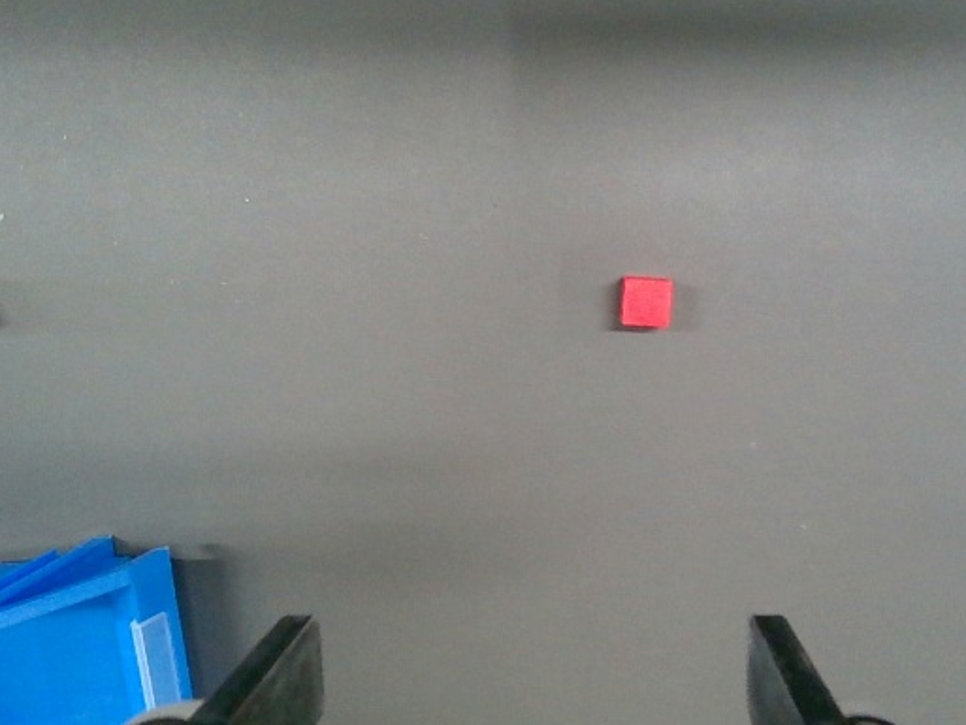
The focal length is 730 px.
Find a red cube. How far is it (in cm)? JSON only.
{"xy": [646, 302], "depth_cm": 56.6}
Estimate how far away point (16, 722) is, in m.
0.664
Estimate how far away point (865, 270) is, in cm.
58.8
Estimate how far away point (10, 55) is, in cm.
56.0
